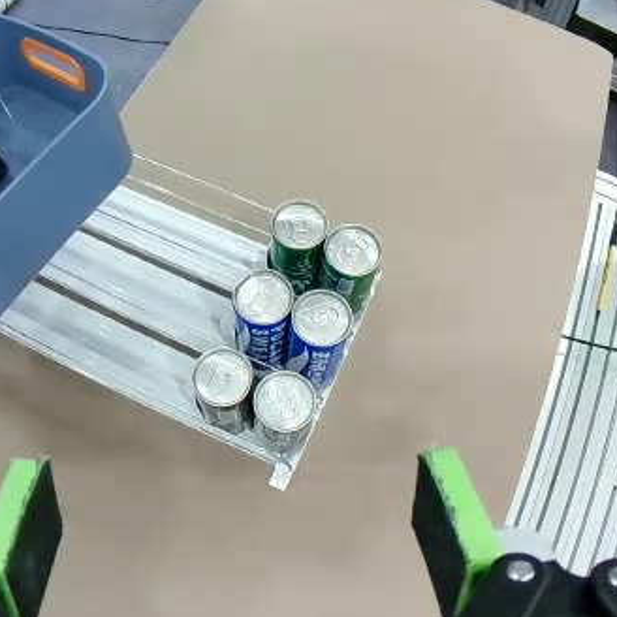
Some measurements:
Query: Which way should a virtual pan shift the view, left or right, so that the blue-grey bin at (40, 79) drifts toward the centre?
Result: left
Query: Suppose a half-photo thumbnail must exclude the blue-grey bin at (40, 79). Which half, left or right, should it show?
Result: right
